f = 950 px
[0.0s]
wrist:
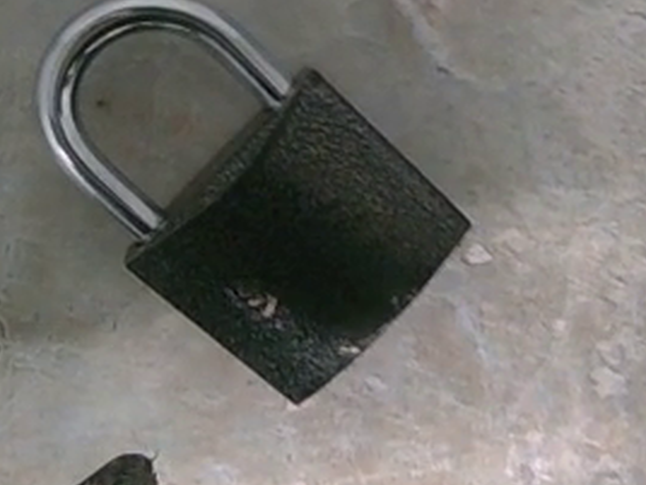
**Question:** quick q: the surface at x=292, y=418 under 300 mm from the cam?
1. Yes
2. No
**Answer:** 1

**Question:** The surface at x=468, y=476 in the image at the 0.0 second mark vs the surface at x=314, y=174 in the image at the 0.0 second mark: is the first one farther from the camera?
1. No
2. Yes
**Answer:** 2

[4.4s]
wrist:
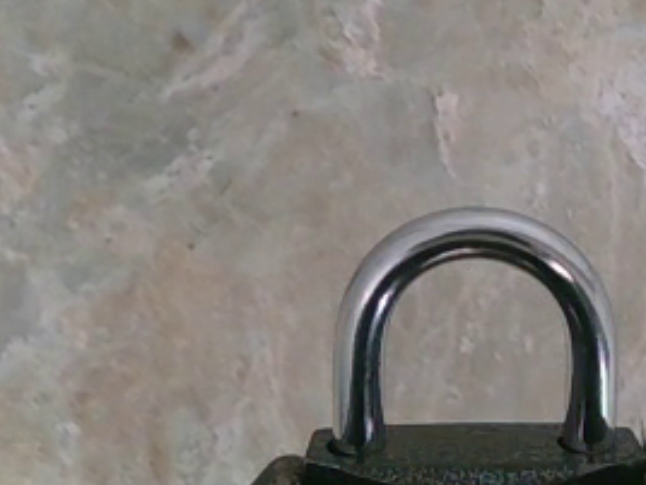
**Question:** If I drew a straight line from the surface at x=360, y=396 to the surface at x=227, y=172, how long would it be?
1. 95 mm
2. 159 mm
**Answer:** 2

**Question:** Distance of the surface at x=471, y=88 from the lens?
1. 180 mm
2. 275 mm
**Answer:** 2

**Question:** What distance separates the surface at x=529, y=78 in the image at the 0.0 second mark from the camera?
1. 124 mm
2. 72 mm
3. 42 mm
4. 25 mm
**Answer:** 1

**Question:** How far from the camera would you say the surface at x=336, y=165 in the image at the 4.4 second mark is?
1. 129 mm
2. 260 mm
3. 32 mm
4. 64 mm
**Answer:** 2

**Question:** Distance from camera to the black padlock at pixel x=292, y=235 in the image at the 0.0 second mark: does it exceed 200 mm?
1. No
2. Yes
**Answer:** 1

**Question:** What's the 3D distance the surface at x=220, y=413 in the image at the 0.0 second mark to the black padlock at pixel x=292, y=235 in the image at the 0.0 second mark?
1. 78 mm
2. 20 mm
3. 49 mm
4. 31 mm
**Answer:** 4

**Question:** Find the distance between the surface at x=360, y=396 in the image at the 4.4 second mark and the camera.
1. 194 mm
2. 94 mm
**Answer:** 2

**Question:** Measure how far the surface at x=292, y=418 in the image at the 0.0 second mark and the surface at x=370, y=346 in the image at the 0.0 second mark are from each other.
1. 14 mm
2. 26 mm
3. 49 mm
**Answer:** 1

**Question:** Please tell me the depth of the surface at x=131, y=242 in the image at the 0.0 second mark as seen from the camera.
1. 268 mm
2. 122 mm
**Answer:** 2

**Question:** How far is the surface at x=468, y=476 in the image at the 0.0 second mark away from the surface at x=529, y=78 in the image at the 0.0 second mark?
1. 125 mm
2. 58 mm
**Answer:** 2

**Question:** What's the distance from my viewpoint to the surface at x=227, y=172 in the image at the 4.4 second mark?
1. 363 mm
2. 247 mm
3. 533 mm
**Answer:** 2

